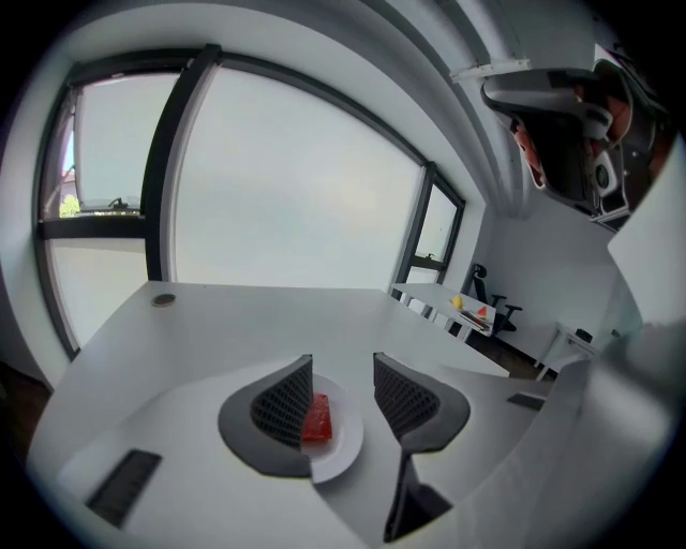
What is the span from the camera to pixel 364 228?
1076mm

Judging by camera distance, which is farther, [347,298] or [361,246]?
[361,246]

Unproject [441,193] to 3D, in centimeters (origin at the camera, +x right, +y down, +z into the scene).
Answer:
(95.4, -81.4, 135.8)

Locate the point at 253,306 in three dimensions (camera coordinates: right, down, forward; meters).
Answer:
(-0.258, 0.086, 0.421)

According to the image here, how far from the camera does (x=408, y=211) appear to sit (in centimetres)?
125.0

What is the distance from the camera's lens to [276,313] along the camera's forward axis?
0.420 meters

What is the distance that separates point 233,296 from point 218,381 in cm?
29.5

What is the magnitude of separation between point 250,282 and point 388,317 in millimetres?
717

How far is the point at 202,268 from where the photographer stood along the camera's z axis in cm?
63.7

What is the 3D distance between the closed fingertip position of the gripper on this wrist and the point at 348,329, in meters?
0.340

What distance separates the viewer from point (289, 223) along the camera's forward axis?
804 millimetres

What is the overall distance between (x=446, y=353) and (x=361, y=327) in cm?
26.7

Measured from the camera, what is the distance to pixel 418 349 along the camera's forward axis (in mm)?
408

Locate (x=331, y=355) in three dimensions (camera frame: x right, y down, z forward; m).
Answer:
(-0.027, 0.173, 0.331)

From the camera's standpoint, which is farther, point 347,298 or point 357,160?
point 357,160

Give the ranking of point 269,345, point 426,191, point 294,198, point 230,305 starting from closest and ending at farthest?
point 269,345, point 230,305, point 294,198, point 426,191

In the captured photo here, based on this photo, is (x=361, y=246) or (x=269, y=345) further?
(x=361, y=246)

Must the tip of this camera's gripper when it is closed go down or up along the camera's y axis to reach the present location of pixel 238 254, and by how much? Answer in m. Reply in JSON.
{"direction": "up", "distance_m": 0.159}

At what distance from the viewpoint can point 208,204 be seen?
1.848 feet

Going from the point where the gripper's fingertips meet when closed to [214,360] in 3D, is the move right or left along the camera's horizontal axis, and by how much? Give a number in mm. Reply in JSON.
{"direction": "left", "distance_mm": 242}

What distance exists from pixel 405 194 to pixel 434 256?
0.868m

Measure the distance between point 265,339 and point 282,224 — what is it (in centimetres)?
63.2

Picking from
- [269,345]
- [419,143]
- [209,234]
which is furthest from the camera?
[419,143]

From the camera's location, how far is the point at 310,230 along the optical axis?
878 millimetres

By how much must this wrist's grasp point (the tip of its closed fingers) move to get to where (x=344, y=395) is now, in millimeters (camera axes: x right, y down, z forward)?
(-7, 140, 118)

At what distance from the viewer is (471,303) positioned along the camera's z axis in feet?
3.252

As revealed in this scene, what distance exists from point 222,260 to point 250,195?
0.339 m
